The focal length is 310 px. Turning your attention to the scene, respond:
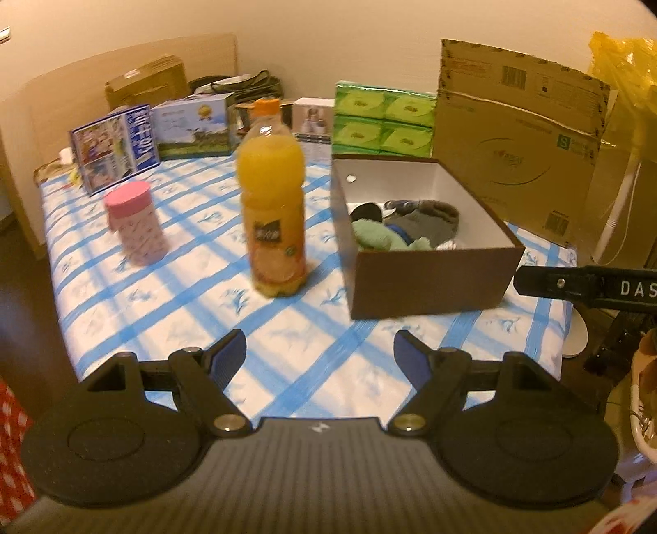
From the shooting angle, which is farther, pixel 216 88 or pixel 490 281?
pixel 216 88

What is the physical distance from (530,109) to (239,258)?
0.656 meters

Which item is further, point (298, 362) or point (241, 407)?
point (298, 362)

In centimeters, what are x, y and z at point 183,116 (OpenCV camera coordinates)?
(-44.9, -47.1, 85.3)

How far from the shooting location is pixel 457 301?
402 mm

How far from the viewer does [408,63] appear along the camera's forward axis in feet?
3.588

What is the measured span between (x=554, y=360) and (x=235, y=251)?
0.558 metres

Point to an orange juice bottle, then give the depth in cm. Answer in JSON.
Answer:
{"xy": [272, 197], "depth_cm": 36.0}

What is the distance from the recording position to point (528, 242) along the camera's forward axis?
567mm

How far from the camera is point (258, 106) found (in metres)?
0.314

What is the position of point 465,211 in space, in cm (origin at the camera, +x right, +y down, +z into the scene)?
(27.1, -9.0, 52.6)

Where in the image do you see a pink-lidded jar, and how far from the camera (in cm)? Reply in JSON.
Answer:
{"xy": [136, 224], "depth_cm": 44.7}

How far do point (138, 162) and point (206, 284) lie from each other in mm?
667

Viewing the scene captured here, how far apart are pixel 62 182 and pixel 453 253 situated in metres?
1.312

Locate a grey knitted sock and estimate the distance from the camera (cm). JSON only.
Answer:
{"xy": [431, 217], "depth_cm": 50.7}

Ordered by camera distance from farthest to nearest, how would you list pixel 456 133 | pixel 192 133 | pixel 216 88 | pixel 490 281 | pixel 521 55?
pixel 216 88, pixel 192 133, pixel 456 133, pixel 521 55, pixel 490 281

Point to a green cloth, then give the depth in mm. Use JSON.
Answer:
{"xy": [372, 234], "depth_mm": 474}

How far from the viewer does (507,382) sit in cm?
6.7

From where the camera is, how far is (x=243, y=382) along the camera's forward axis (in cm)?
33.2

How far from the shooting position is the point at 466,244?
53.3 centimetres

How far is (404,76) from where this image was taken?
1.140 meters

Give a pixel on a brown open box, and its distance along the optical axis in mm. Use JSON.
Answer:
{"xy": [426, 283], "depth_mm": 374}

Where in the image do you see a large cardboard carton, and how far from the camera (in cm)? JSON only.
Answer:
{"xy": [517, 131], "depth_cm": 51.5}
